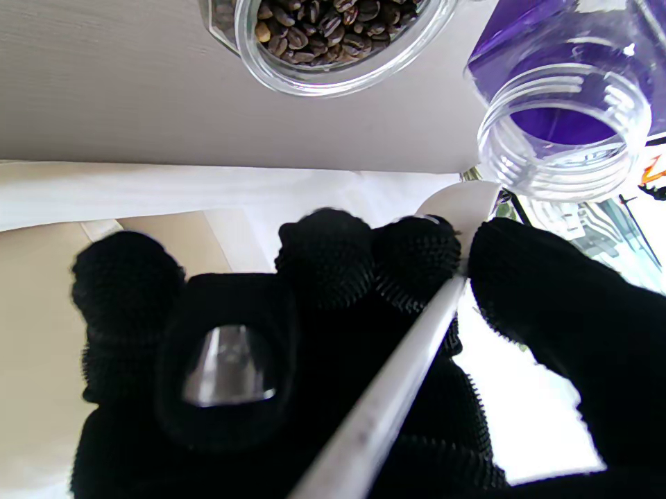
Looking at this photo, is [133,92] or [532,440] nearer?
[133,92]

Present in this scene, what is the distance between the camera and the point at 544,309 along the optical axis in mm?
73

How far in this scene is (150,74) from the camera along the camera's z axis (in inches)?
12.00

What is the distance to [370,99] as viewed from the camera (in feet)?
1.538

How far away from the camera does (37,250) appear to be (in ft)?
1.018

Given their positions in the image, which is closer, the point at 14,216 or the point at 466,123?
the point at 14,216

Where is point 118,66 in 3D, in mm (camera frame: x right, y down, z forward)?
(-170, -145, 286)

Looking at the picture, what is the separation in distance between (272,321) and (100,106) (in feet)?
1.127

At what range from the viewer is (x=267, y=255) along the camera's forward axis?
1.530 feet

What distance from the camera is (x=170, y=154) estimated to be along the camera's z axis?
41.2 centimetres

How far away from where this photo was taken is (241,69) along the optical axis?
34.2 centimetres

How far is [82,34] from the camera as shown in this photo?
9.91 inches

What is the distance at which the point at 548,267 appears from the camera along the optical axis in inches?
2.94

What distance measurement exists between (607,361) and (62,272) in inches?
14.90

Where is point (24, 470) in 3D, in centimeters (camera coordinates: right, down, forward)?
(-21.4, 15.3, 24.5)

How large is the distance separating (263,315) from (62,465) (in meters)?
0.305

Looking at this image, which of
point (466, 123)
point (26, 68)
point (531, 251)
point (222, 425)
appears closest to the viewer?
point (222, 425)

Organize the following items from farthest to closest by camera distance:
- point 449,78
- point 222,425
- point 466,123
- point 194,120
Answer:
point 466,123, point 449,78, point 194,120, point 222,425

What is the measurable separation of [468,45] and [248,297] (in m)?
0.478

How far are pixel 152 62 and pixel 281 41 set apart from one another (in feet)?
0.641

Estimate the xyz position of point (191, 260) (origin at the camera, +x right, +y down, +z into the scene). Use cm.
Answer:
(-15.4, 1.2, 40.3)

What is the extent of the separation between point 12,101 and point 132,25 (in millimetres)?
117

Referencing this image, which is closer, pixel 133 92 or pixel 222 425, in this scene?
pixel 222 425
